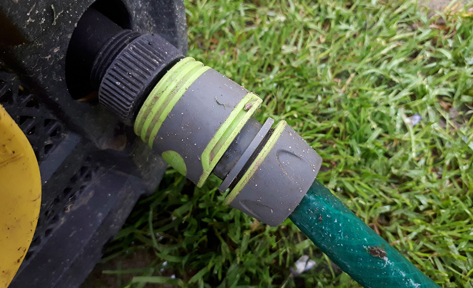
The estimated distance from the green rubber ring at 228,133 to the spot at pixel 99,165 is 0.072 metres.
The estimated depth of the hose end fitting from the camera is 0.147 metres.
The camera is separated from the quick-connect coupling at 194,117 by 0.143 metres.
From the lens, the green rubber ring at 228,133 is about 0.142 metres away.
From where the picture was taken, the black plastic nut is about 0.146 metres away.
